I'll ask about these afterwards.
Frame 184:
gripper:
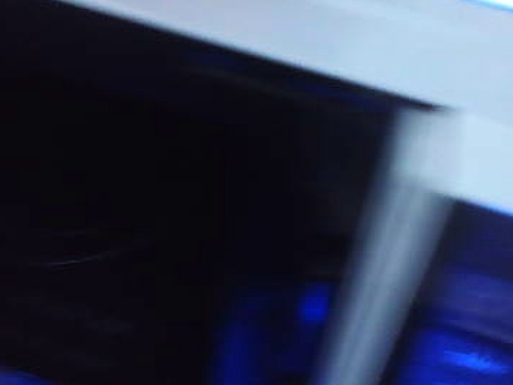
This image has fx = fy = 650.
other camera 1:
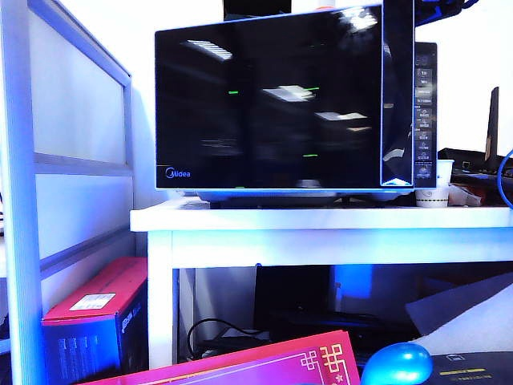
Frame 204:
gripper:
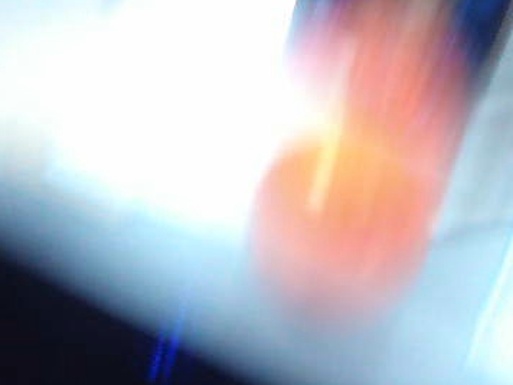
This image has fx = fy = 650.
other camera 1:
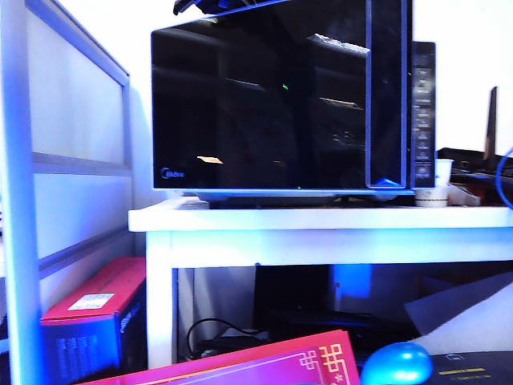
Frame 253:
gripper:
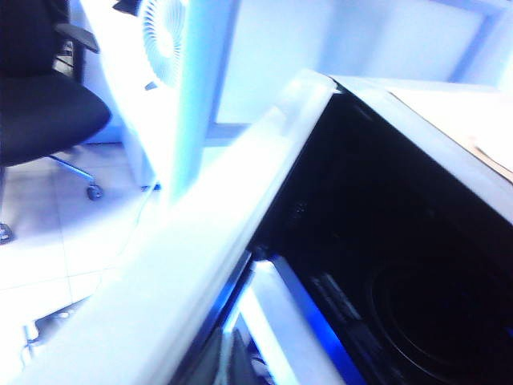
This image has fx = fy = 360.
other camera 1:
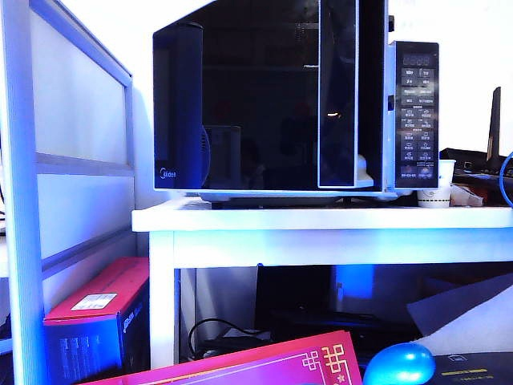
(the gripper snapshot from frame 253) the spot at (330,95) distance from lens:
11 inches
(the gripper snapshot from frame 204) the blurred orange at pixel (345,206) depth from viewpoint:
9 inches
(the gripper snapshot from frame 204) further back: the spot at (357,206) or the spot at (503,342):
the spot at (503,342)
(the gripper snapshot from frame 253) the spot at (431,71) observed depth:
29 inches
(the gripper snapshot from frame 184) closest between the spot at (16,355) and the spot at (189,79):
the spot at (189,79)
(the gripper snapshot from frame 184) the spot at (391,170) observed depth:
7 inches
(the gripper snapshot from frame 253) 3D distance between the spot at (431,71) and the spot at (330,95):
22 inches
